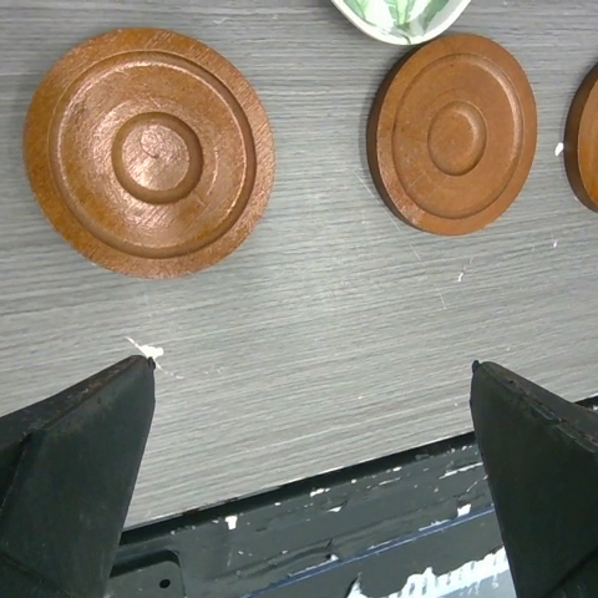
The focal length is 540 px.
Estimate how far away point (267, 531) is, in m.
0.332
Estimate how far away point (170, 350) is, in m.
0.279
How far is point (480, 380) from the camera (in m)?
0.138
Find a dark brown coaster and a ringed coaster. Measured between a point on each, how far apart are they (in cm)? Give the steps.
Dark brown coaster: at (454, 109), depth ≈ 29.9 cm
Ringed coaster: at (150, 158), depth ≈ 24.4 cm
Difference across the image ≈ 15.8 cm
Depth difference = 29.9 - 24.4 = 5.5 cm
Straight-line distance = √(difference across the image² + depth difference²) = √(15.8² + 5.5²) = 16.7 cm
